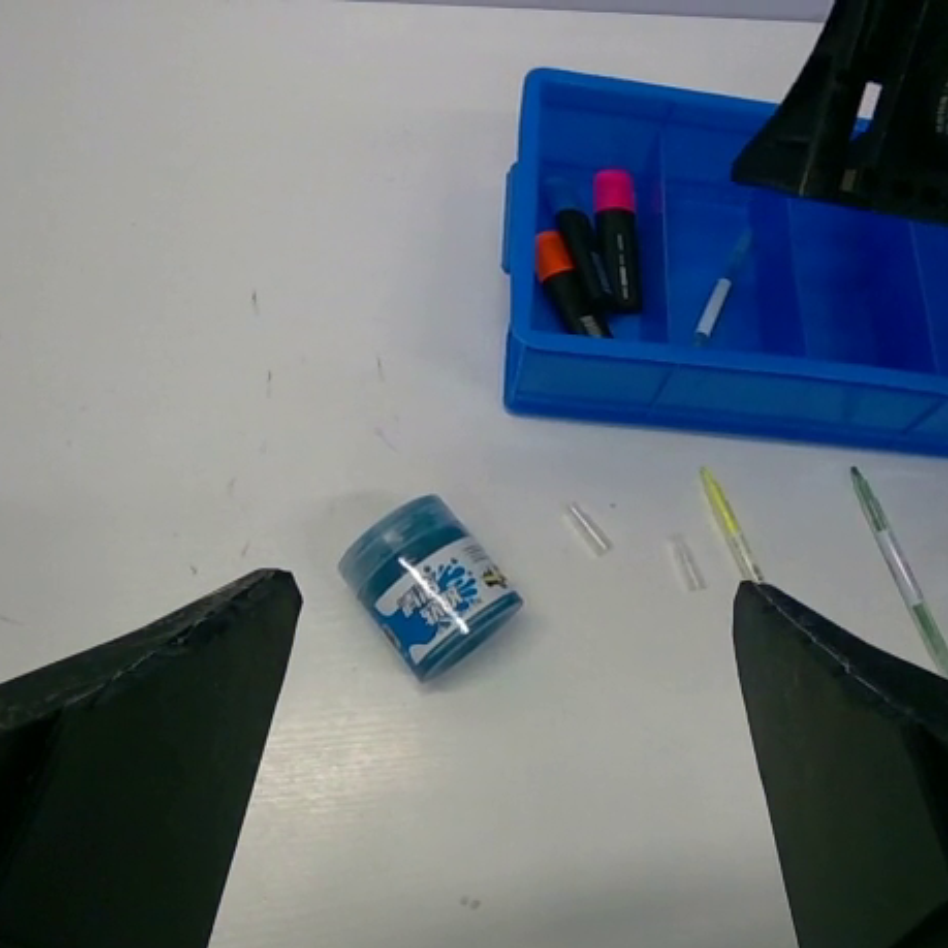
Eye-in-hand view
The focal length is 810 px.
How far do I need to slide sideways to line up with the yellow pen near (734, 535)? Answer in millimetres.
right 116 millimetres

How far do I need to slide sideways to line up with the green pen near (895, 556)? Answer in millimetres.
right 217 millimetres

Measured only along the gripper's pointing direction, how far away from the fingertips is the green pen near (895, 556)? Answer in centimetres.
20.5 centimetres

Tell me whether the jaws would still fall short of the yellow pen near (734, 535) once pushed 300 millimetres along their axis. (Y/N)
N

